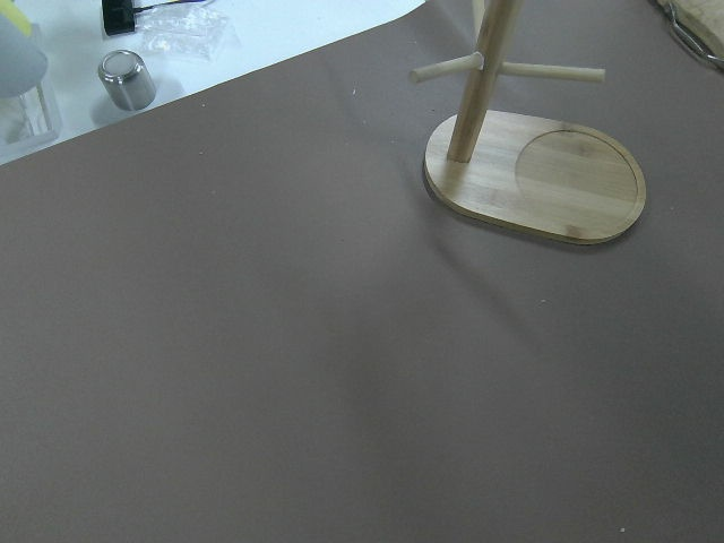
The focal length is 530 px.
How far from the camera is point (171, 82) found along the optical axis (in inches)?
27.56

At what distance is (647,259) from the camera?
19.40 inches

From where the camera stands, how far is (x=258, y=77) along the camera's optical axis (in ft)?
1.898

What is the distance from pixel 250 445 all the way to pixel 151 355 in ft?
0.380

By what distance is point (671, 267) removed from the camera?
0.490 meters

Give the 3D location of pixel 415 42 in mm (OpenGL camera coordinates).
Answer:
(61, 267, -605)

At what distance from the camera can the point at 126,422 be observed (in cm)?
42.2

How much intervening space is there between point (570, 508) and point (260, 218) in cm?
36.1

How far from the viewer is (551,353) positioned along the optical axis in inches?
17.82

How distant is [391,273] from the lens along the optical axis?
0.482m

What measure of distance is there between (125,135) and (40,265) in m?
0.157

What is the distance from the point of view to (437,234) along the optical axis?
499 mm

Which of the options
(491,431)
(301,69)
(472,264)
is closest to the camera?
(491,431)

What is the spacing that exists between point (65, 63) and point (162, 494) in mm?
608

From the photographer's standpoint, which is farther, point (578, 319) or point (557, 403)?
point (578, 319)

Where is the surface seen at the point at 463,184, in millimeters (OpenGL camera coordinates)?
(98, 88, -513)

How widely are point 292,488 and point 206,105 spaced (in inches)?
15.52

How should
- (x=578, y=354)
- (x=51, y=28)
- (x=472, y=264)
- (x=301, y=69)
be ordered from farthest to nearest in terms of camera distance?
1. (x=51, y=28)
2. (x=301, y=69)
3. (x=472, y=264)
4. (x=578, y=354)

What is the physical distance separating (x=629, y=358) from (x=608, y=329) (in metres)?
0.029

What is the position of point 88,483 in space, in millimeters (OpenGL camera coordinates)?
(-210, -160, -402)

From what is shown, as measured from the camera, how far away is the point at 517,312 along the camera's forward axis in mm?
468

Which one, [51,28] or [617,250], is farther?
[51,28]

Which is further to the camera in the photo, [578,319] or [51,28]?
[51,28]
